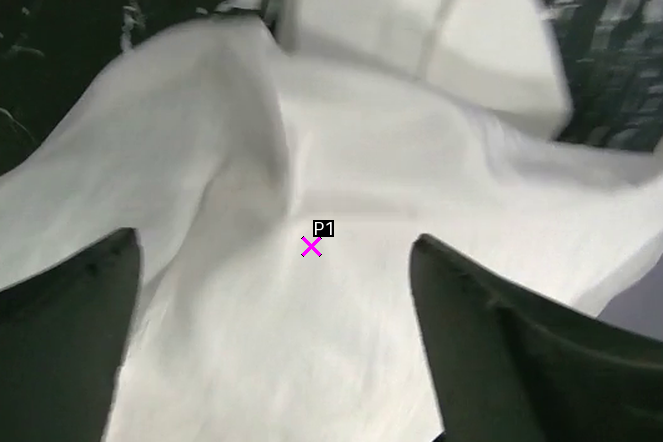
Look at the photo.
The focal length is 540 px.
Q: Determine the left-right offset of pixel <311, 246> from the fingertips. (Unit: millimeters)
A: Right 19 mm.
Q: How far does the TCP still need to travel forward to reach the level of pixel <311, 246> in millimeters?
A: About 77 mm.
